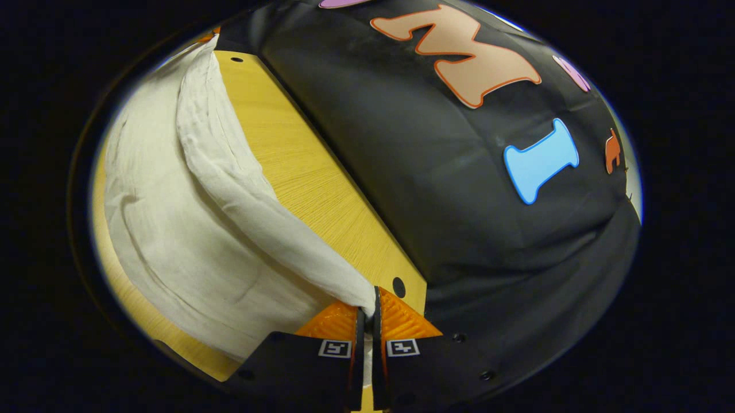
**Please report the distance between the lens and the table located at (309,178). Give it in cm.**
33.6 cm

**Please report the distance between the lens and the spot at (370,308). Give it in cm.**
10.3 cm

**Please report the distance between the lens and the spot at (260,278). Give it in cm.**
12.8 cm

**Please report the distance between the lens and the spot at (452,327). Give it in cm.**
50.8 cm

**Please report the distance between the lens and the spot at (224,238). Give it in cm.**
12.3 cm

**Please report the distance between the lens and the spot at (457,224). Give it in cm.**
41.0 cm

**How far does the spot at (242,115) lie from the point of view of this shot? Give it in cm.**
23.7 cm

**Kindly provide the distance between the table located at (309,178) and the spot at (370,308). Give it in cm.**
29.6 cm

